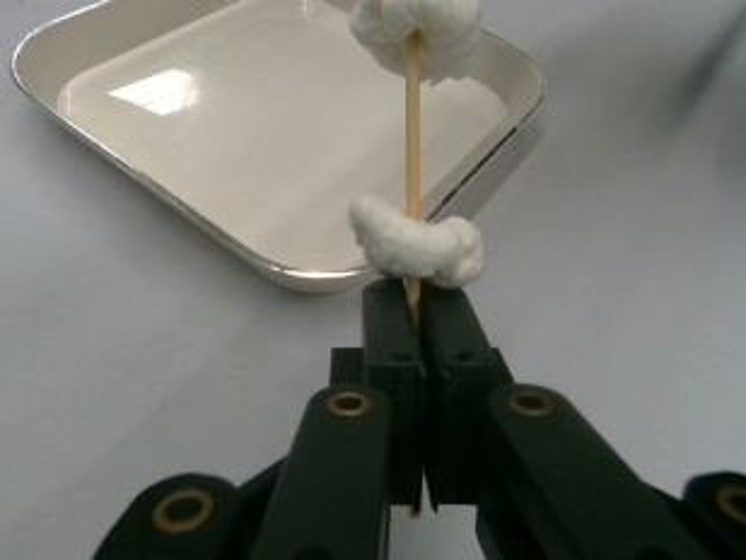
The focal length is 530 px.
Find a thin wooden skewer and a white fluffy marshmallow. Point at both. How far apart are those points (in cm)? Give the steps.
Thin wooden skewer: pixel (414, 66), depth ≈ 8.9 cm
White fluffy marshmallow: pixel (414, 247), depth ≈ 7.9 cm
Offset in the image plane ≈ 3.2 cm
Depth offset = 8.9 - 7.9 = 1.0 cm
Straight-line distance = √(offset in the image plane² + depth offset²) = √(3.2² + 1.0²) = 3.4 cm
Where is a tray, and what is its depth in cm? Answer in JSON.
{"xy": [232, 100], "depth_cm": 19.8}
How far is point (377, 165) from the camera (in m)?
0.19
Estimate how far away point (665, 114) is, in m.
0.23
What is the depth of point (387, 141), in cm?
19.6
